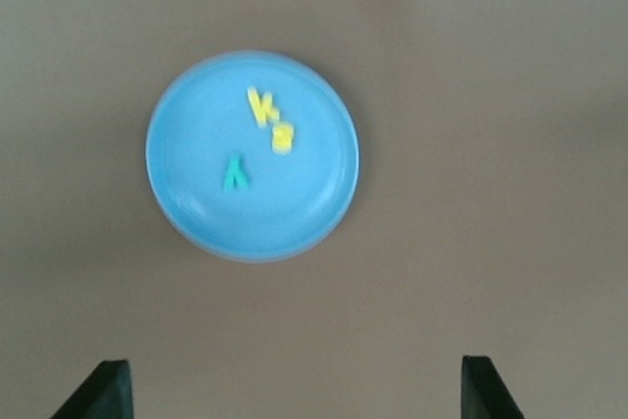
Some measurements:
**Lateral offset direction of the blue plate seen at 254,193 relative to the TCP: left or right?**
Left

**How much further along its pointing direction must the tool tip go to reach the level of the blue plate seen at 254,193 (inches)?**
Approximately 15.1 inches

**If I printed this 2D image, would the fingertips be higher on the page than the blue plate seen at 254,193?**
No

